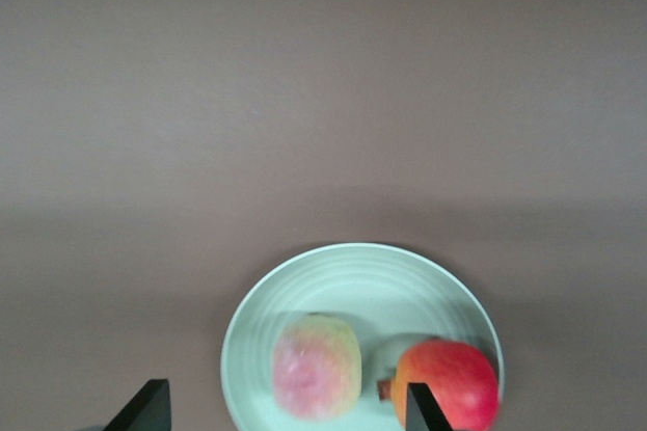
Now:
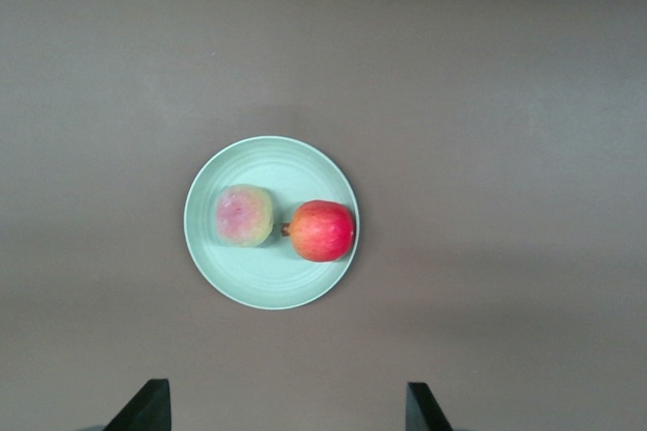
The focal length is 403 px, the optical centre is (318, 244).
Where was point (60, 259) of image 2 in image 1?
[52, 411]
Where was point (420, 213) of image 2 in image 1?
[596, 342]
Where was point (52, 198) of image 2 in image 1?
[34, 331]
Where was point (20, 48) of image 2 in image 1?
out of view
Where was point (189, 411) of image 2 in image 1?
out of view
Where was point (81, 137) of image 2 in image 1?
[66, 245]
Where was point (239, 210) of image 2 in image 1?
[312, 377]
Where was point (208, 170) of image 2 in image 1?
[255, 296]
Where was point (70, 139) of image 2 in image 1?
[51, 249]
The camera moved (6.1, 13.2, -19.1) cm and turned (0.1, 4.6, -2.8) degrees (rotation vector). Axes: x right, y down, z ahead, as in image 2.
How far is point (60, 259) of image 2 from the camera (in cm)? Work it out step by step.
Match in image 1: (52, 411)
Lens distortion: small
With the camera's turn undone = (52, 411) rotated by (-0.1, -4.6, 2.8) degrees = (-6, 407)
Parallax in y = 407 - 259 = 148 px
Pixels from centre = 407 - 244 = 163 px
Depth = (focal length * move down - pixels from centre * move ahead) / parallax = (403 * 13.2 - 163 * (-19.1)) / 148 = (5319.6 - (-3113.3)) / 148 = 8432.9 / 148 = 57.0 cm
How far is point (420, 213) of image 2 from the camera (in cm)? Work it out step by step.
Match in image 1: (596, 342)
Lens distortion: small
With the camera's turn undone = (596, 342) rotated by (-0.1, -4.6, 2.8) degrees = (546, 350)
Parallax in y = 350 - 213 = 137 px
Pixels from centre = 350 - 244 = 106 px
Depth = (focal length * move down - pixels from centre * move ahead) / parallax = (403 * 13.2 - 106 * (-19.1)) / 137 = (5319.6 - (-2024.6)) / 137 = 7344.2 / 137 = 53.6 cm
